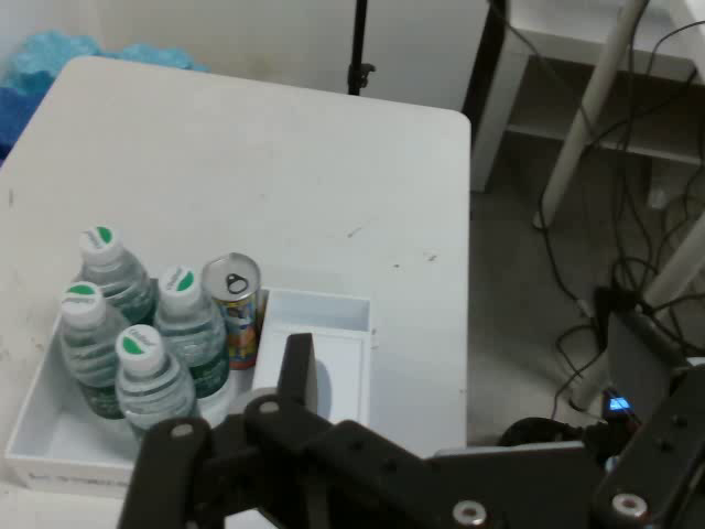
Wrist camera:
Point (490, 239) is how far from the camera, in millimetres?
1578 mm.
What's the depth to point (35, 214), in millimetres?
799 mm.
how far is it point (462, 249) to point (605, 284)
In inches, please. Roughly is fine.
32 in.
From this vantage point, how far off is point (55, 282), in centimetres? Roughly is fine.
74 cm.
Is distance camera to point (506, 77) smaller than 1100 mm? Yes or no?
No.
